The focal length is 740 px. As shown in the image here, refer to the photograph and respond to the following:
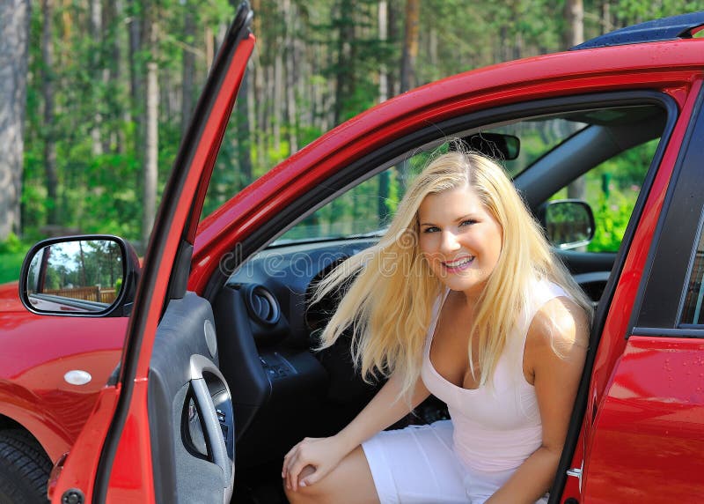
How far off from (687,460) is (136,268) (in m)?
1.40

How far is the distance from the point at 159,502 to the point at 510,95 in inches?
48.5

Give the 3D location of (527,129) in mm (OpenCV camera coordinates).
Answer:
(783, -543, 3279)

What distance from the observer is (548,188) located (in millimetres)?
3432

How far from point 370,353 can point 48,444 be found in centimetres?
93

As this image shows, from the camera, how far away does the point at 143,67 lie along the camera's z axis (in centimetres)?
1359

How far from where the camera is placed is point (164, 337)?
5.36 feet

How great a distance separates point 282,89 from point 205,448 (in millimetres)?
49162

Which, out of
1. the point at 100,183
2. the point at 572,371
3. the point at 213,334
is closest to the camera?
the point at 572,371

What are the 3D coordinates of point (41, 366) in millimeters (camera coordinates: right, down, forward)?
(-843, 310, 1998)

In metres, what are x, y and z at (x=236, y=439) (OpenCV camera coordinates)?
(-0.36, 0.58, 2.28)

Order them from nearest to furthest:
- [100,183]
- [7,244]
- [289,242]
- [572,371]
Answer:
[572,371], [289,242], [7,244], [100,183]

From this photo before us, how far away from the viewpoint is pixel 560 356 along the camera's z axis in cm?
170

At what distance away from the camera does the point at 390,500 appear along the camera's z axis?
2127 millimetres

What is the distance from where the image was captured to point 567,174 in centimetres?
338

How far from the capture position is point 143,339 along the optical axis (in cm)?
145

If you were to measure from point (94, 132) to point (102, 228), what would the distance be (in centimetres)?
1244

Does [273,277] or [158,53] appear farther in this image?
[158,53]

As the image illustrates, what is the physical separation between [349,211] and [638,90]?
2.03 metres

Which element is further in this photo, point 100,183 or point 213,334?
point 100,183

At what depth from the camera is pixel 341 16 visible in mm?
25094

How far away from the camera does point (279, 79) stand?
1540 inches

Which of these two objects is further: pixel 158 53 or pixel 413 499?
pixel 158 53
